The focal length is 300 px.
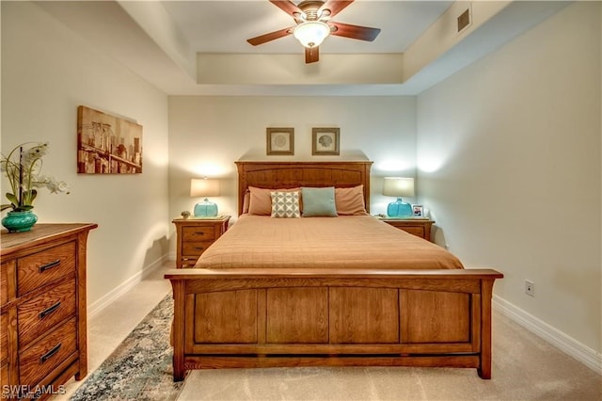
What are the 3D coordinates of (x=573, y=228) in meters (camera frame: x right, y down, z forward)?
(1.85, 0.19, 2.06)

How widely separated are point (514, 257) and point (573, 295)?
0.56m

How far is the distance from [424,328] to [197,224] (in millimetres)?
2868

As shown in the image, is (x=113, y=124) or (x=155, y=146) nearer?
(x=113, y=124)

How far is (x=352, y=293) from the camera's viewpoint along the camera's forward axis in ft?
5.96

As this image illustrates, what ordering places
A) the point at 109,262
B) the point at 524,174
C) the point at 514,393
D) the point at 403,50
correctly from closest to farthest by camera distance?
the point at 514,393
the point at 524,174
the point at 109,262
the point at 403,50

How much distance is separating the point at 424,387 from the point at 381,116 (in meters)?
3.50

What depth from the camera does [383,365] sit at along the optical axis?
1795 mm

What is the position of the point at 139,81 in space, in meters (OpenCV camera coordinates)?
(-1.83, -1.35, 3.44)

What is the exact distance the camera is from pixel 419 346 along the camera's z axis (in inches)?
70.9

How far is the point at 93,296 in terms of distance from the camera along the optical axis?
8.68ft

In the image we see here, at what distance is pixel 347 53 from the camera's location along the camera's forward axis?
3.73 metres

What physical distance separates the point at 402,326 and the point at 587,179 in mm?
1542

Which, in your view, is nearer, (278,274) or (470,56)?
(278,274)

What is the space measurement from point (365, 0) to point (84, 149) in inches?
105

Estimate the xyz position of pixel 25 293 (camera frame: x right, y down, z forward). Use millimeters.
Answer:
(-1284, 432, 1417)

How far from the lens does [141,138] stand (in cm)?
347

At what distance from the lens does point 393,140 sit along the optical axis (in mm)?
4375

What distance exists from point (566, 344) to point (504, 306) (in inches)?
24.1

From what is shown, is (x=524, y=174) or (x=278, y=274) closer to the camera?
(x=278, y=274)

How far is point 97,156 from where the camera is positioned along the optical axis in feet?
8.74

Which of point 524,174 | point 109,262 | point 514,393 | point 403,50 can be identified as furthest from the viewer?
point 403,50

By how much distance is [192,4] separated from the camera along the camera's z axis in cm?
264
